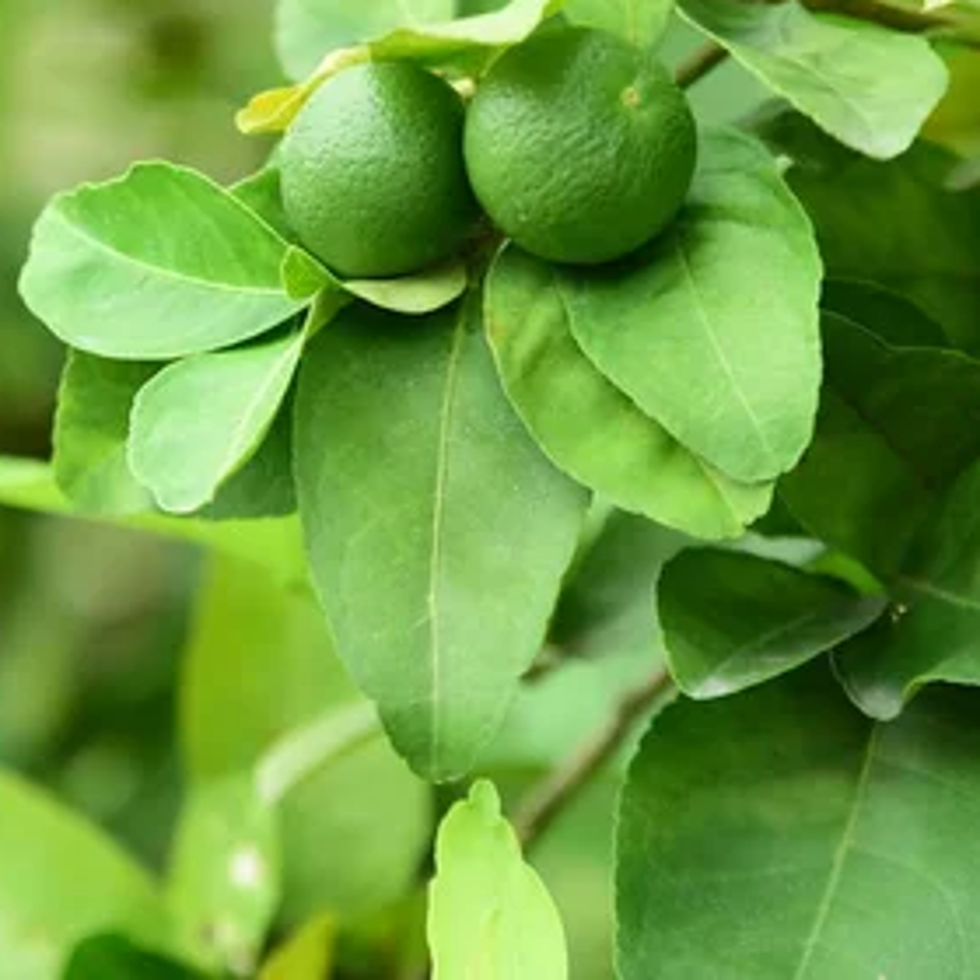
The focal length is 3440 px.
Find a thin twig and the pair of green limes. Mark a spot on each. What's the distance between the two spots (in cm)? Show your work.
Thin twig: at (586, 757), depth ≈ 72.2 cm
Pair of green limes: at (495, 155), depth ≈ 58.8 cm
Gap in the image plane ≈ 12.5 cm
Depth gap = 72.2 − 58.8 = 13.4 cm
Total distance = √(gap in the image plane² + depth gap²) = √(12.5² + 13.4²) = 18.3 cm
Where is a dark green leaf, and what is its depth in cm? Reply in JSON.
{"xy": [750, 621], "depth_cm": 61.7}
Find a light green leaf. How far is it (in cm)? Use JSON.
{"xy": [428, 526], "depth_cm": 58.9}
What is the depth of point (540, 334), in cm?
59.0
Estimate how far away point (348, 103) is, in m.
0.594
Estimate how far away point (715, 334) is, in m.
0.575
